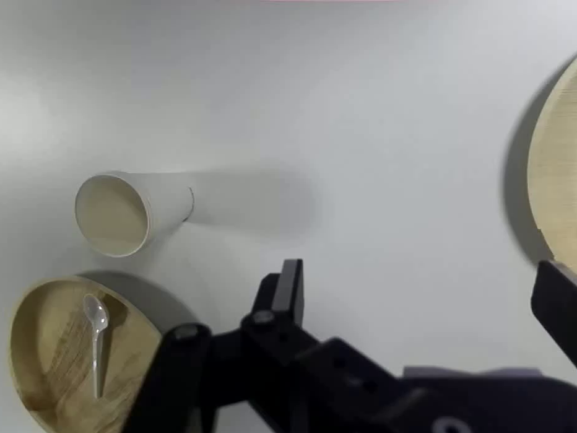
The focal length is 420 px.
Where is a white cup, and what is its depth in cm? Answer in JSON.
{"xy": [134, 206], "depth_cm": 39.9}
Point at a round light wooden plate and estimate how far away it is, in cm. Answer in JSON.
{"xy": [79, 419], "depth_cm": 57.4}
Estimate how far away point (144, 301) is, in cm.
51.9
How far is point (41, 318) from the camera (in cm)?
55.6
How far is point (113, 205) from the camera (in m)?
0.40
